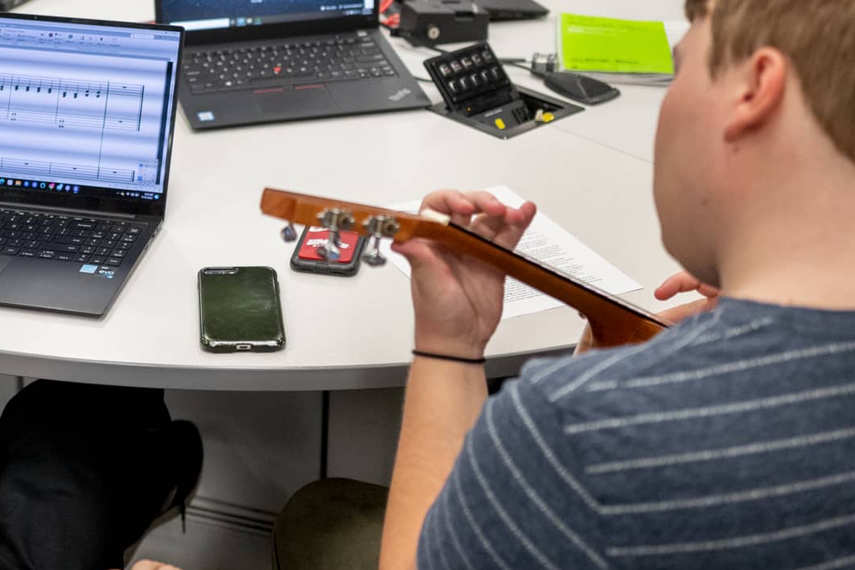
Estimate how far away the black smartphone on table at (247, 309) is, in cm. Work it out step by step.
Edges: (199, 309), (281, 309)
Physical size ~ 9.7 cm
Apparent size = 281 - 199 = 82 px
Focal length ~ 1340 px
Distance from the camera = focal length * physical size / apparent size = 1340 * 9.7 / 82 = 158.5 cm
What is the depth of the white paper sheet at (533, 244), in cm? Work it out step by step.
Edges: (407, 200), (620, 296)
Physical size ~ 29.8 cm
Apparent size = sqrt((620 - 407)**2 + (296 - 200)**2) = 234 px
Distance from the camera = focal length * physical size / apparent size = 1340 * 29.8 / 234 = 170.6 cm
